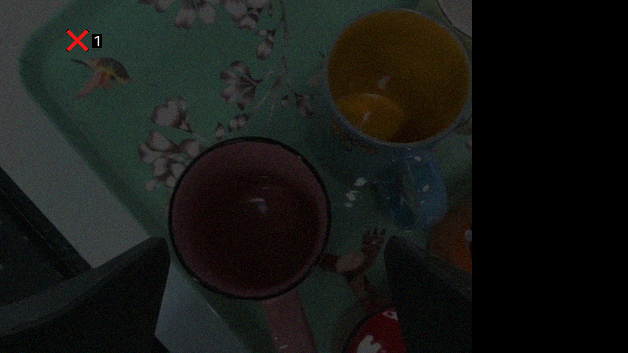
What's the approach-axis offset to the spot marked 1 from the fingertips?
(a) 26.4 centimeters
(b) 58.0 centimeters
(a) 26.4 centimeters
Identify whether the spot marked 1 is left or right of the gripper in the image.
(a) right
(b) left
(b) left
